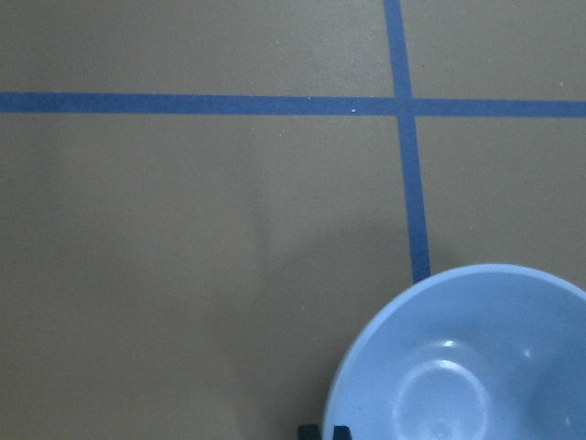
larger camera distance the spot at (x=177, y=267) or the spot at (x=493, y=199): the spot at (x=493, y=199)
depth at the spot at (x=3, y=123): 190mm
camera range to the bowl at (x=466, y=368): 192mm
the spot at (x=323, y=344) camera range: 198mm
real distance the bowl at (x=466, y=368) to the spot at (x=516, y=424): 33mm
